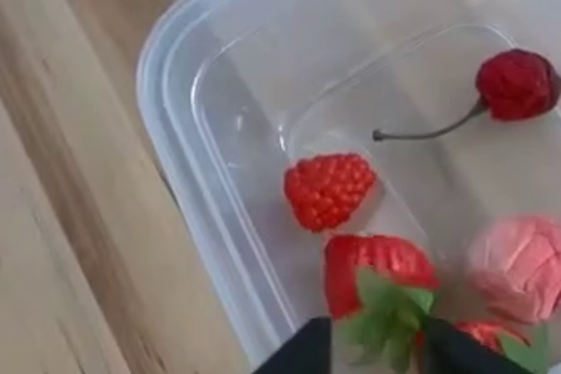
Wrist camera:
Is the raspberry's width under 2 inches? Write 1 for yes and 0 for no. 1
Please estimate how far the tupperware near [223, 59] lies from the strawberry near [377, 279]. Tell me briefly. Best guess: 2.9 inches.
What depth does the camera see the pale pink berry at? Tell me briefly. 5.7 inches from the camera.
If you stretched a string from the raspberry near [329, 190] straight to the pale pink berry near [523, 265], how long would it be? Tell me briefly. Estimated: 2.3 inches.
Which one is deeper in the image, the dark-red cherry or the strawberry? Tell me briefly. The dark-red cherry is farther.
